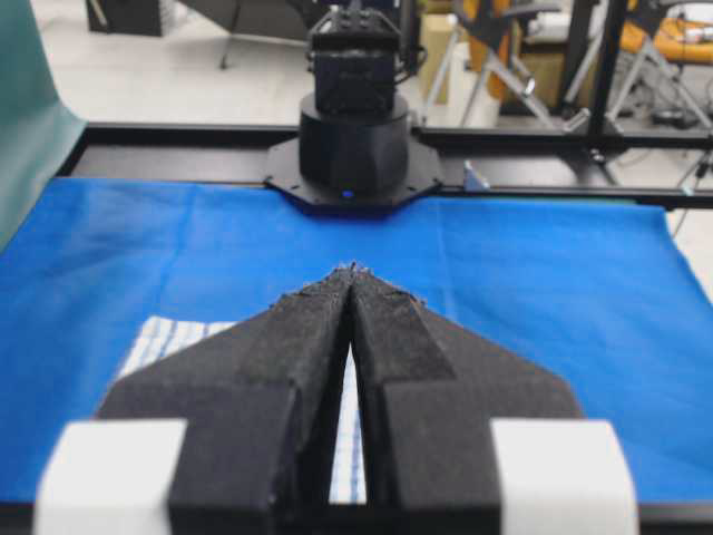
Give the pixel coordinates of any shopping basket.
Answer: I'd need a view that shows the shopping basket, and this one doesn't.
Give the pixel coordinates of any towel.
Answer: (168, 336)
Need depth of the spot at pixel (202, 151) from the camera. Give it in millimeters. Roughly is fine.
Answer: approximately 905 millimetres
